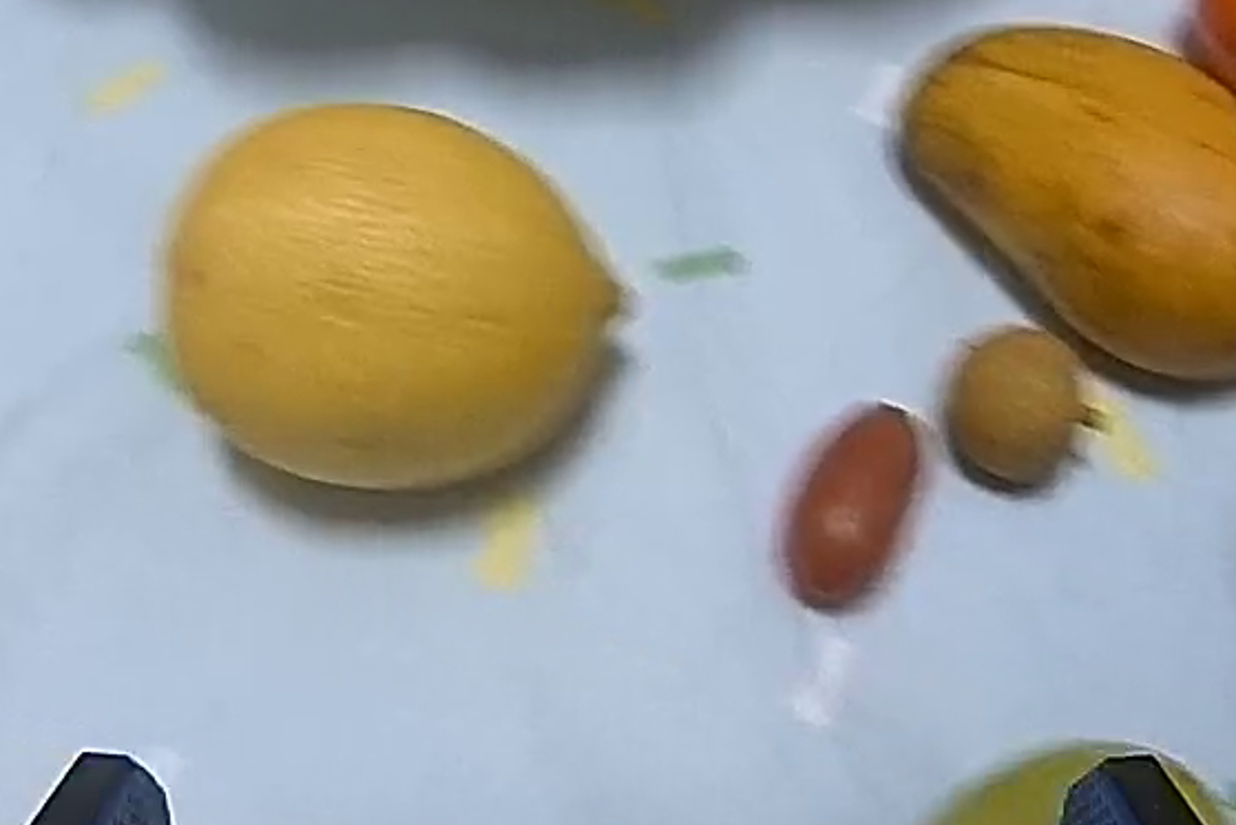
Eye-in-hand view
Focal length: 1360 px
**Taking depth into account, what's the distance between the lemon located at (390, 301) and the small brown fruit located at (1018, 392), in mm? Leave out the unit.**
89

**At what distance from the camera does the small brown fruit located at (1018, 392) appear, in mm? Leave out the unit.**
189

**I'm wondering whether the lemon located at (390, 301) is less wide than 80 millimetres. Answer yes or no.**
Yes.

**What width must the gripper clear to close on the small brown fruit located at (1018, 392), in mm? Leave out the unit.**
20

